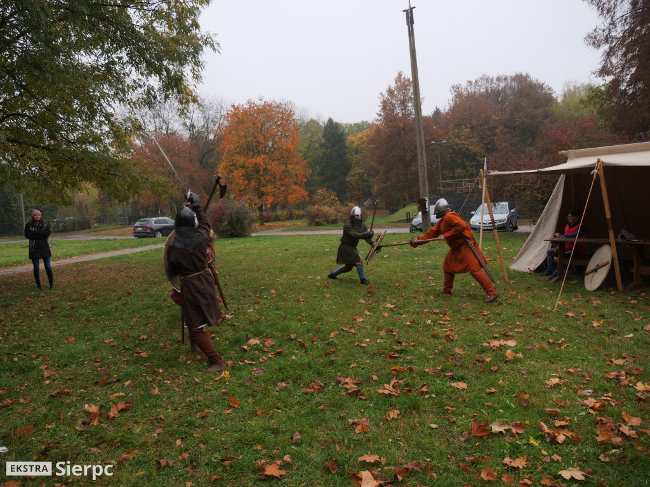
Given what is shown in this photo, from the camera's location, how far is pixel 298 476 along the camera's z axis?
308 centimetres

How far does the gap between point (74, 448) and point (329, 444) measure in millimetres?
2185

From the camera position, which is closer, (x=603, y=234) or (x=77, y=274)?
(x=603, y=234)

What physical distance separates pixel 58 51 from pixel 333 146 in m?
46.1

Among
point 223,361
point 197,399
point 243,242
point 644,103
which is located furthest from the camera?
point 243,242

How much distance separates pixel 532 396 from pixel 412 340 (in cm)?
188

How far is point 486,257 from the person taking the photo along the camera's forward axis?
40.4 ft

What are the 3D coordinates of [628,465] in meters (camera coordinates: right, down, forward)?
(2.23, 1.64, 2.99)

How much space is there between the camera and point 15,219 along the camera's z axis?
48.2 m

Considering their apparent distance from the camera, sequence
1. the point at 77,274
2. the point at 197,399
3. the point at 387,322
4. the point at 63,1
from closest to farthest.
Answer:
the point at 197,399 < the point at 387,322 < the point at 63,1 < the point at 77,274

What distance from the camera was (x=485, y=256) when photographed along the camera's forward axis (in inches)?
496

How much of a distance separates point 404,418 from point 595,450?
1.50 meters

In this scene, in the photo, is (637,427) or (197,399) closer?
(637,427)

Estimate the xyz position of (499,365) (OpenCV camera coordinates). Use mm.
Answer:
(2050, 1433, 4750)

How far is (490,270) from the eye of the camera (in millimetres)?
10492

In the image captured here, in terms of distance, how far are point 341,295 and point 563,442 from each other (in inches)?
211

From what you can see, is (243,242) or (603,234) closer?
(603,234)

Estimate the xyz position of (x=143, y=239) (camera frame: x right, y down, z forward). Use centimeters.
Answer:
(-1218, -28, 2723)

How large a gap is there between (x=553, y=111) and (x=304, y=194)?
29154 mm

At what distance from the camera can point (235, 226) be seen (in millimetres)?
24828

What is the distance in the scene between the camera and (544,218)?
10.8 metres

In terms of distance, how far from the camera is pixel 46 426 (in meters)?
3.81

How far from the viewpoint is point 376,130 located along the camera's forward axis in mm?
40438
